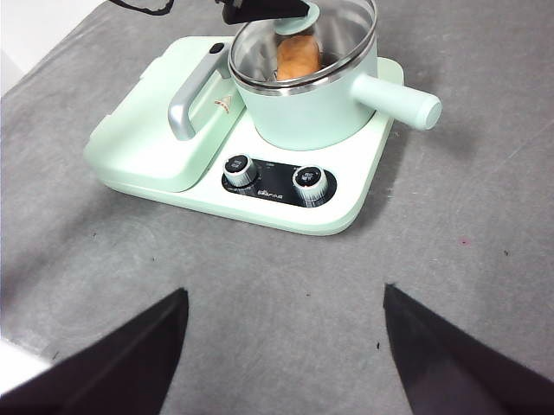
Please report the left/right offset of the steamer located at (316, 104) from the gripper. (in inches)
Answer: 1.2 inches to the right.
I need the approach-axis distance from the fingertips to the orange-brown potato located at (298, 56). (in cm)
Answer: About 32.5 centimetres.
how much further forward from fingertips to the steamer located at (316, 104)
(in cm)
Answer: About 28.7 centimetres.
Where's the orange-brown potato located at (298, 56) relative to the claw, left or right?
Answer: Right.
